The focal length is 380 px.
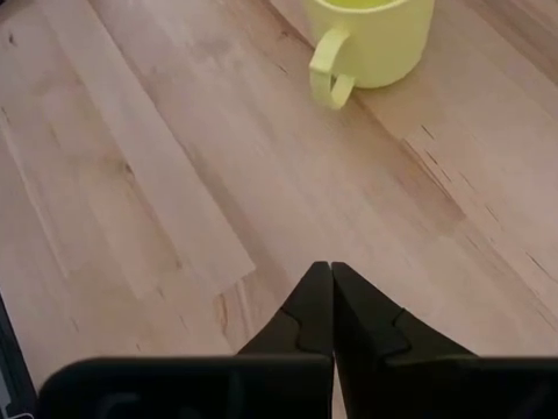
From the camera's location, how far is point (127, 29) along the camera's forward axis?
375 millimetres

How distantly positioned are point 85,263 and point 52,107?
162 mm

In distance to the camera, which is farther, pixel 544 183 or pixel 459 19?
pixel 459 19

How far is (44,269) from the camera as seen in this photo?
0.326 m

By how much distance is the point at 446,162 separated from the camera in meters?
0.266

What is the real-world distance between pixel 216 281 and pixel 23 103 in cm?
27.5

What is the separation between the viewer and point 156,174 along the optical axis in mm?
323

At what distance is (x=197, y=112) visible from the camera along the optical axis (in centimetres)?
32.9

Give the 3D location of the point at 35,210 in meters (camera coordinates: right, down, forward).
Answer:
(-0.215, 0.001, 0.344)

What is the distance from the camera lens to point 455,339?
23.5 cm

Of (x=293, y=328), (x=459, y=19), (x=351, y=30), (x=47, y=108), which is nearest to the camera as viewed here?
(x=293, y=328)

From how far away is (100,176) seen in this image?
1.104 ft

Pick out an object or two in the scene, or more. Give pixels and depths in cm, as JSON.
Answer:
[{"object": "mug", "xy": [369, 32], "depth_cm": 22.3}]

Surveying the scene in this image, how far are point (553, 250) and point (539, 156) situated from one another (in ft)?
0.216

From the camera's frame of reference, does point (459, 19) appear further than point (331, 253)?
Yes

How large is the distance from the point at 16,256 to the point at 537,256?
0.408 m

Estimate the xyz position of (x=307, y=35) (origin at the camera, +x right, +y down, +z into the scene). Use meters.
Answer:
(0.025, -0.149, 0.323)

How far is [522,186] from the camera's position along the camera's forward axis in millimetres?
248
